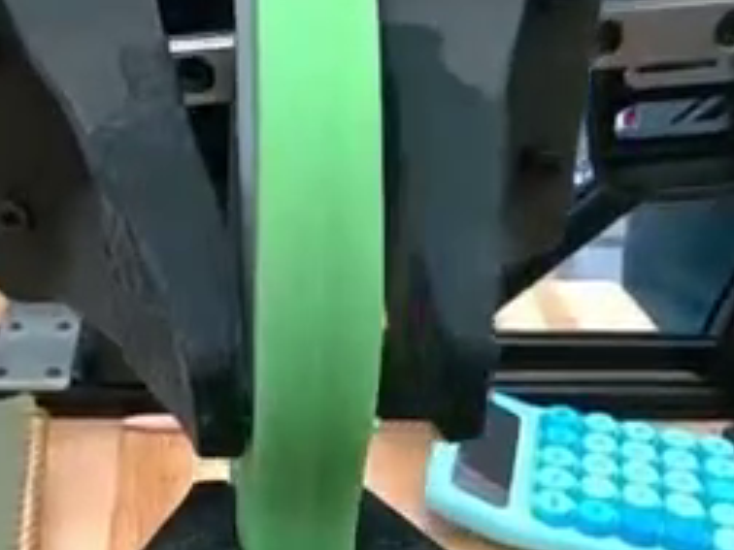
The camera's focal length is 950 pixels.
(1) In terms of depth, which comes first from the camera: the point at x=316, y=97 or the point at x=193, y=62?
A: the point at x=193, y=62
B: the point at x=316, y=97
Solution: B
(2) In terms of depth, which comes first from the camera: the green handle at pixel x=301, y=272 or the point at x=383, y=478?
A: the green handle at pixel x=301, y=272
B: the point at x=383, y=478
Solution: A
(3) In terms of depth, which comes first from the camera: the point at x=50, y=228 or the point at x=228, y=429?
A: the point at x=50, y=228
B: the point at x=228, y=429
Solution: B
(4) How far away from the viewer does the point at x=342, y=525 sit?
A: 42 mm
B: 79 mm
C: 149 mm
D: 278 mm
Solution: B
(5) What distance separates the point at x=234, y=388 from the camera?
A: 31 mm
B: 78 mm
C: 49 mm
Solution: B
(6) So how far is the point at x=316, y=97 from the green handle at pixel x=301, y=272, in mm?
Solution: 13 mm.
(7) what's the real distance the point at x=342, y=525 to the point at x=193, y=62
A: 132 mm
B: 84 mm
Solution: B
